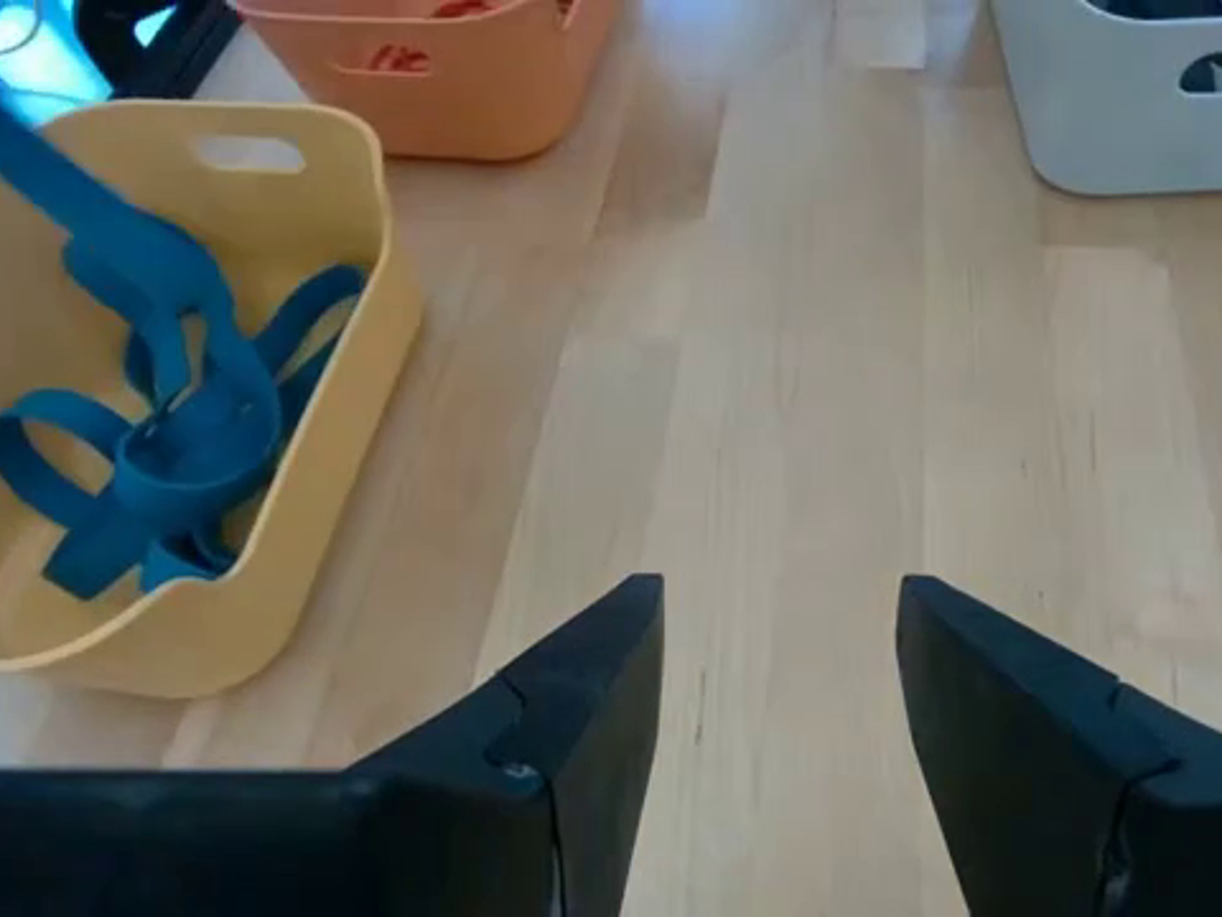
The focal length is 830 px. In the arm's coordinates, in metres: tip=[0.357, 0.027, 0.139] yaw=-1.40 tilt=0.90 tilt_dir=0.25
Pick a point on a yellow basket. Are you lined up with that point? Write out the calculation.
Yellow basket: pixel (1, 332)
Spot straight below the gripper: (801, 804)
Error right in the picture ≈ -0.273 m
Error up in the picture ≈ 0.152 m
Picture right, in the arm's axes = (cos(yaw), sin(yaw)) = (cos(-1.40), sin(-1.40)) = (0.170, -0.985)
Picture up, in the arm's axes = (-sin(yaw), cos(yaw)) = (0.985, 0.170)
Move = error right * picture right + error up * picture up = -0.273 * (0.170, -0.985) + 0.152 * (0.985, 0.170) = (0.103, 0.295) m
Goal = tip + move = (0.357, 0.027) + (0.103, 0.295) = (0.460, 0.322) m
Length of the move = sqrt(0.103^2 + 0.295^2) = 0.312 m
Lined up (within 0.02 m)? 0.312 >= 0.02, so no
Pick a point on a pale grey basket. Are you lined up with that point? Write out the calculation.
Pale grey basket: pixel (1126, 136)
Spot straight below the gripper: (801, 804)
Error right in the picture ≈ 0.140 m
Error up in the picture ≈ 0.233 m
Picture right, in the arm's axes = (cos(yaw), sin(yaw)) = (cos(-1.40), sin(-1.40)) = (0.170, -0.985)
Picture up, in the arm's axes = (-sin(yaw), cos(yaw)) = (0.985, 0.170)
Move = error right * picture right + error up * picture up = 0.140 * (0.170, -0.985) + 0.233 * (0.985, 0.170) = (0.253, -0.098) m
Goal = tip + move = (0.357, 0.027) + (0.253, -0.098) = (0.610, -0.071) m
Length of the move = sqrt(0.253^2 + (-0.098)^2) = 0.271 m
Lined up (within 0.02 m)? 0.271 >= 0.02, so no
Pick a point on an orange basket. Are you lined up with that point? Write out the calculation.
Orange basket: pixel (464, 72)
Spot straight below the gripper: (801, 804)
Error right in the picture ≈ -0.121 m
Error up in the picture ≈ 0.274 m
Picture right, in the arm's axes = (cos(yaw), sin(yaw)) = (cos(-1.40), sin(-1.40)) = (0.170, -0.985)
Picture up, in the arm's axes = (-sin(yaw), cos(yaw)) = (0.985, 0.170)
Move = error right * picture right + error up * picture up = -0.121 * (0.170, -0.985) + 0.274 * (0.985, 0.170) = (0.249, 0.166) m
Goal = tip + move = (0.357, 0.027) + (0.249, 0.166) = (0.606, 0.193) m
Length of the move = sqrt(0.249^2 + 0.166^2) = 0.299 m
Lined up (within 0.02 m)? 0.299 >= 0.02, so no
